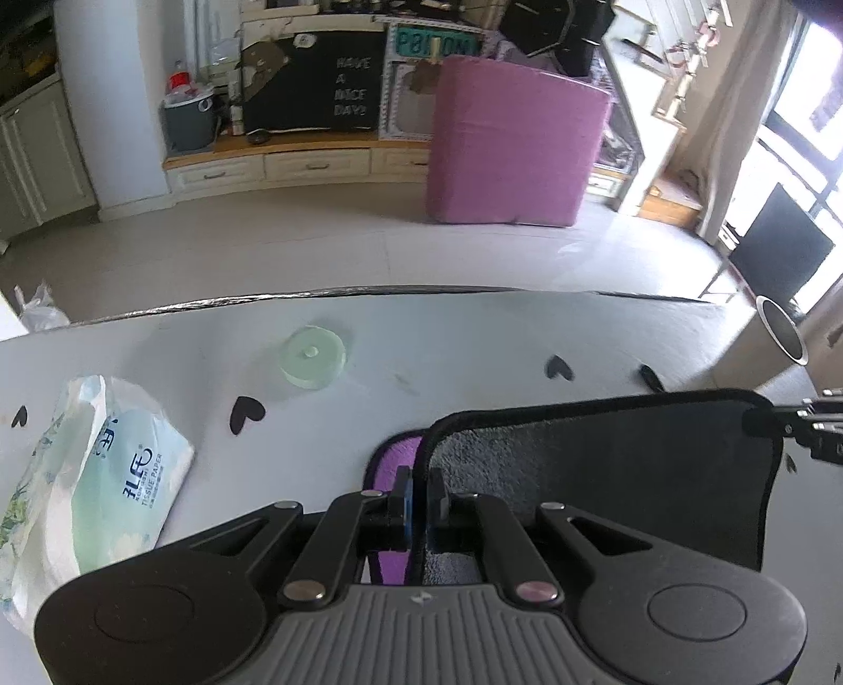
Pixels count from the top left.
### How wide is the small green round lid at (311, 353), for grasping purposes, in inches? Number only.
2.0

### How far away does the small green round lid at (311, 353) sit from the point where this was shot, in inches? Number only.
11.4

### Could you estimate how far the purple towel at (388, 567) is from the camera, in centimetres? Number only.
22.3

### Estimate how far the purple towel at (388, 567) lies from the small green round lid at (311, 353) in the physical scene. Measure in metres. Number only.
0.163

